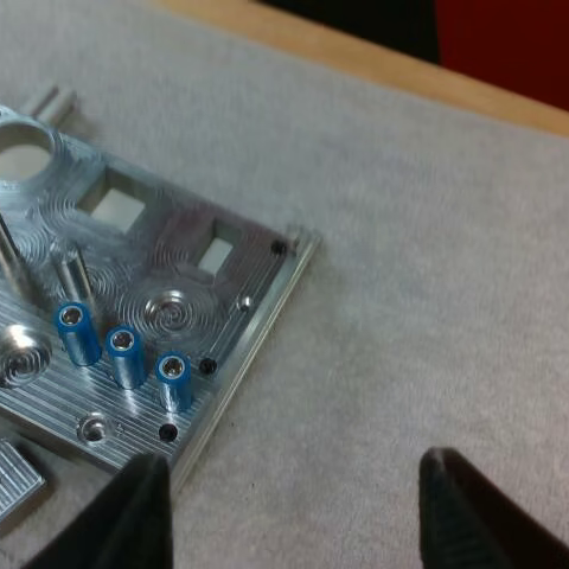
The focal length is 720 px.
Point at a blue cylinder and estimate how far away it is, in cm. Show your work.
Location: (72, 319)
Edges: (62, 339), (93, 329)
Apparent span = sqrt((93 - 62)^2 + (339 - 329)^2) = 33 px
Actual span: about 1.8 cm
Depth = focal length * actual span / apparent span = 720 * 1.8 / 33 = 39.3 cm
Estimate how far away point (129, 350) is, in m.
0.381
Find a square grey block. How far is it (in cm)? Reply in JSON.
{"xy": [1, 480], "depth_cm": 41.8}
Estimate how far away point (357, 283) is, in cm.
52.8
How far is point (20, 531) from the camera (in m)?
0.433
